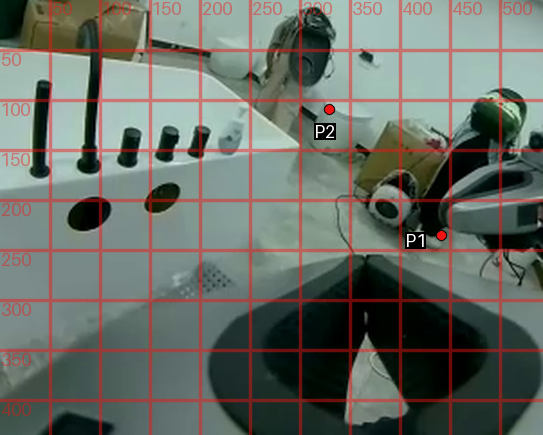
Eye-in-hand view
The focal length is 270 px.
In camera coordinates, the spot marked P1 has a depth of 2.1 metres.
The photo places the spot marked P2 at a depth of 2.4 metres.
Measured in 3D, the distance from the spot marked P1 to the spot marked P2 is 1.6 metres.
